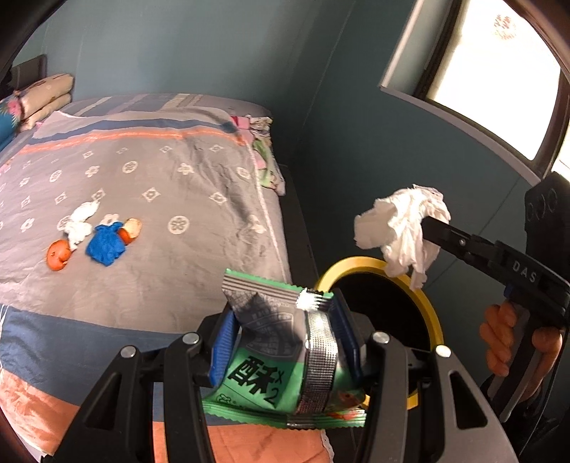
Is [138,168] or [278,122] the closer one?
[138,168]

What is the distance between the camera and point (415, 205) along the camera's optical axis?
133 mm

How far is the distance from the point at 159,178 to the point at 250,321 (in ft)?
1.64

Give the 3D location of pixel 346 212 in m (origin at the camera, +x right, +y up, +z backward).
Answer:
(0.259, 0.082, -0.907)

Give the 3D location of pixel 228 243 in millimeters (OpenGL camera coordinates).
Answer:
(-104, -22, -396)

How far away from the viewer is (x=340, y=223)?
3.083 ft

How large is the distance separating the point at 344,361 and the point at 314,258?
1059 millimetres

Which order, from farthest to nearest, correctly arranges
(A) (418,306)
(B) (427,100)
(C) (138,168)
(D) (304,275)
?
(D) (304,275) → (B) (427,100) → (C) (138,168) → (A) (418,306)

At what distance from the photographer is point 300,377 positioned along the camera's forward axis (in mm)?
76

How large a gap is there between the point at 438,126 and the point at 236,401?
0.70 metres

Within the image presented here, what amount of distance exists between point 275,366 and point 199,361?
0.03 meters

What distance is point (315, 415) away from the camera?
0.225 ft

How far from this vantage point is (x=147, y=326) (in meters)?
0.24

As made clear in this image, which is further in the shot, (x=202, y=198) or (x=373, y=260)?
(x=202, y=198)

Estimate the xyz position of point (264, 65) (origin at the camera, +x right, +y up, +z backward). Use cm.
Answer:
(-14.5, 116.9, -121.6)

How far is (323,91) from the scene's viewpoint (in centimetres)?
128.6

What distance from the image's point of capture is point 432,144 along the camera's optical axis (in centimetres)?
48.3

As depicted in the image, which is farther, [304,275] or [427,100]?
[304,275]

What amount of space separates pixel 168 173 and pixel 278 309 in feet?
1.71

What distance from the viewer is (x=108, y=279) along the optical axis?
0.873 ft

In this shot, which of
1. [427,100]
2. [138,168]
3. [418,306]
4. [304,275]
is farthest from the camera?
[304,275]

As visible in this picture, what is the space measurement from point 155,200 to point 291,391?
472 millimetres

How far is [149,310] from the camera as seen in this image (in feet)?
0.85
